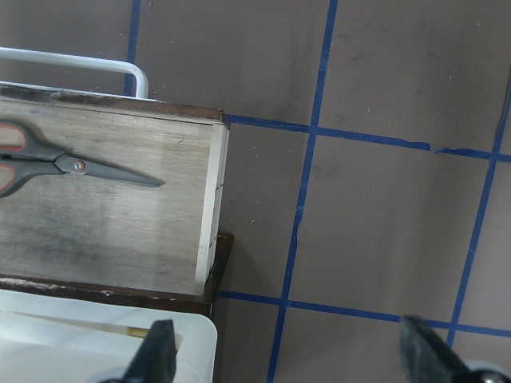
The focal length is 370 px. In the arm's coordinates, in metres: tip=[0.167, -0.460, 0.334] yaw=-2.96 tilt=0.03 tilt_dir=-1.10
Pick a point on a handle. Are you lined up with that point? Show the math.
Handle: at (33, 56)
Going straight down, the gripper lands at: (270, 217)
Error right in the picture ~ -0.214 m
Error up in the picture ~ 0.175 m
Picture right, in the arm's axes = (cos(yaw), sin(yaw)) = (cos(-2.96), sin(-2.96)) = (-0.984, -0.181)
Picture up, in the arm's axes = (-sin(yaw), cos(yaw)) = (0.181, -0.984)
Move = error right * picture right + error up * picture up = -0.214 * (-0.984, -0.181) + 0.175 * (0.181, -0.984) = (0.242, -0.133) m
Target = tip + move = (0.167, -0.460) + (0.242, -0.133) = (0.409, -0.593) m
Distance to move = sqrt(0.242**2 + (-0.133)**2) = 0.276 m
Lined up (within 0.02 m)? 0.276 >= 0.02, so no
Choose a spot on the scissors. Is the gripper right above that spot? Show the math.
Scissors: at (29, 159)
Going straight down, the gripper lands at: (270, 217)
Error right in the picture ~ -0.238 m
Error up in the picture ~ 0.081 m
Picture right, in the arm's axes = (cos(yaw), sin(yaw)) = (cos(-2.96), sin(-2.96)) = (-0.984, -0.181)
Picture up, in the arm's axes = (-sin(yaw), cos(yaw)) = (0.181, -0.984)
Move = error right * picture right + error up * picture up = -0.238 * (-0.984, -0.181) + 0.081 * (0.181, -0.984) = (0.249, -0.037) m
Target = tip + move = (0.167, -0.460) + (0.249, -0.037) = (0.416, -0.497) m
Distance to move = sqrt(0.249**2 + (-0.037)**2) = 0.252 m
Lined up (within 0.02 m)? 0.252 >= 0.02, so no
